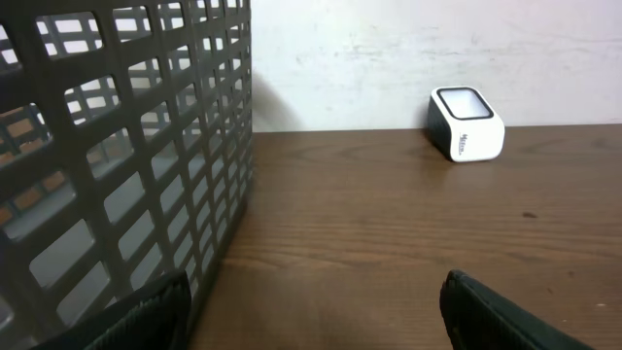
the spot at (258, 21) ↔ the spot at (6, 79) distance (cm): 49.3
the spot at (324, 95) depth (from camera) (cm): 58.9
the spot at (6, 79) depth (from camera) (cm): 8.8
